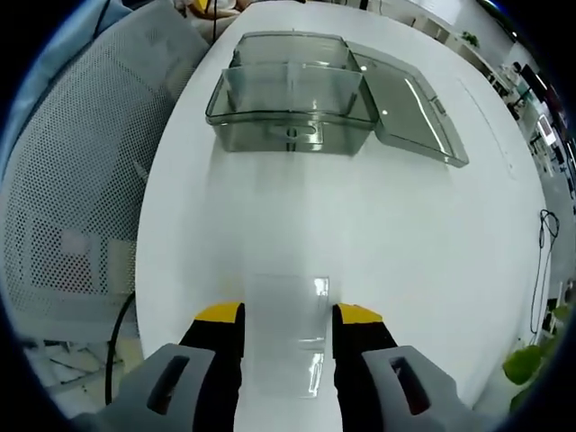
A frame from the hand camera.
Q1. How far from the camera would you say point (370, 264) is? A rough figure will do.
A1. Approximately 13 cm.

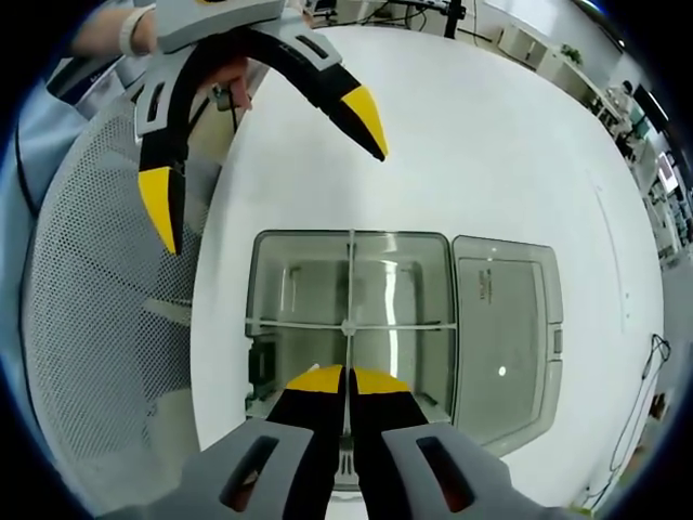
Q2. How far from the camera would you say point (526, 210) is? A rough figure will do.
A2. Approximately 18 cm.

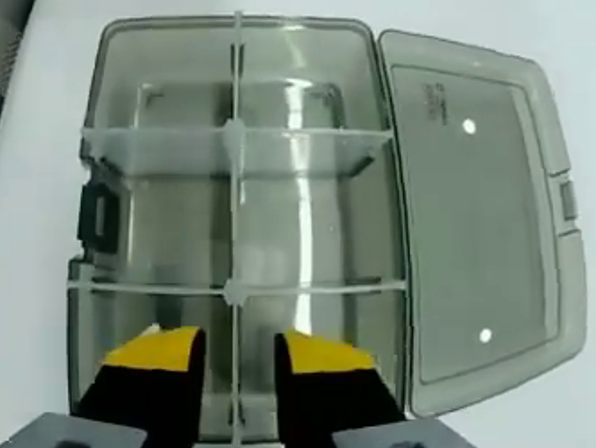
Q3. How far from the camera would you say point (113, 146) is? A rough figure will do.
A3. Approximately 13 cm.

